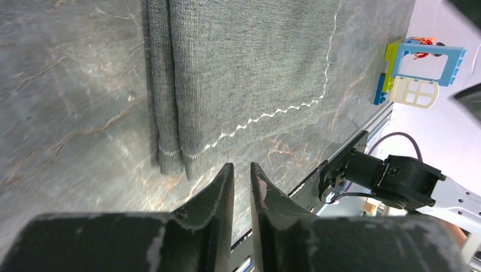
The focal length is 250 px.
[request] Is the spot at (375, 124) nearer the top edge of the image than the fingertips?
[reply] Yes.
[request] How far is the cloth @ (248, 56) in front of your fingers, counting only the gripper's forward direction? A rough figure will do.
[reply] The remaining forward travel before the fingers are even with the cloth @ (248, 56) is 0.10 m.
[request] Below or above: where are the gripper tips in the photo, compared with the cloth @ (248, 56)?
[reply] The gripper tips appear below the cloth @ (248, 56) in the photo.
